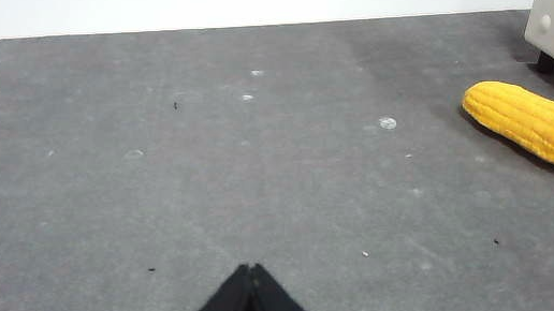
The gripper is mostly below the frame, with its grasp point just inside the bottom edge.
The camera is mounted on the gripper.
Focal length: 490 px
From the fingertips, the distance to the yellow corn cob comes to 0.340 metres.
